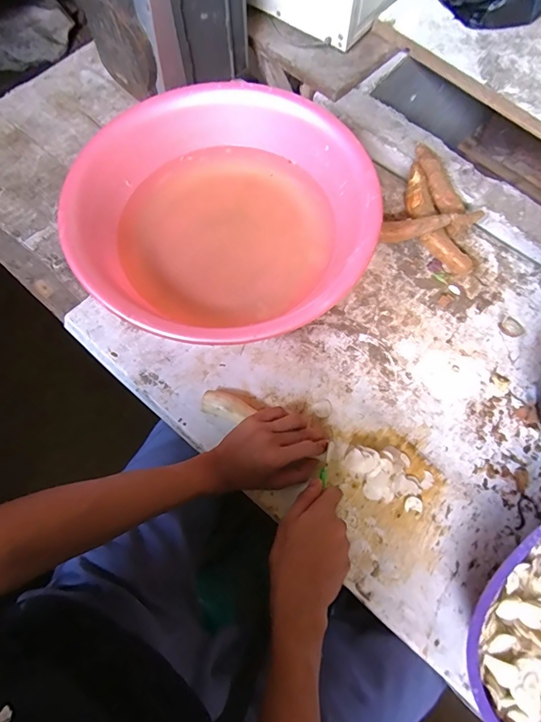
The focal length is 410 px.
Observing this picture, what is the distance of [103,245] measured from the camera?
0.577 metres

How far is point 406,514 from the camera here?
0.506 meters

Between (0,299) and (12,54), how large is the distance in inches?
46.60

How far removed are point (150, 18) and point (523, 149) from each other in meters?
1.263

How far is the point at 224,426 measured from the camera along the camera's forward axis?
0.539 m

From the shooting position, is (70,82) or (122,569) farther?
(70,82)

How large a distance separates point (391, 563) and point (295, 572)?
0.539 ft

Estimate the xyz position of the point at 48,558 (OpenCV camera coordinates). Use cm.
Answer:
(-17.9, 15.9, 32.6)

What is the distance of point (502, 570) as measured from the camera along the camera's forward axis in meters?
0.427

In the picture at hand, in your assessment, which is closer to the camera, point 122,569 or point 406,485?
point 122,569

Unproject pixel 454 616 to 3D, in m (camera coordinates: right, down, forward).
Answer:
(0.213, 0.296, 0.469)

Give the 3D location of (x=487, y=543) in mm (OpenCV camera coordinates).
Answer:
(265, 222, 494)

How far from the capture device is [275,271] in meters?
0.611

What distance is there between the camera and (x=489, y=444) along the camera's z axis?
1.765ft

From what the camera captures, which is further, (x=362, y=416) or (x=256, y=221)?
(x=256, y=221)

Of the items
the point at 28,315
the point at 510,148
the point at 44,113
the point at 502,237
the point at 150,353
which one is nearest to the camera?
the point at 150,353

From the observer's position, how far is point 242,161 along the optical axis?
663 mm

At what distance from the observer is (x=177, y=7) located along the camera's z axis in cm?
62.3

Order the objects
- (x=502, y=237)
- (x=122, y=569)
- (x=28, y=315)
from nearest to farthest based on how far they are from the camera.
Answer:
(x=122, y=569) → (x=502, y=237) → (x=28, y=315)

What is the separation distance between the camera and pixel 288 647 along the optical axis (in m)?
0.349

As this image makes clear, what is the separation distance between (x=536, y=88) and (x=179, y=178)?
0.632 metres

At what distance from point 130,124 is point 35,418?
0.885 metres

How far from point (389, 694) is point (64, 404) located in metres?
1.051
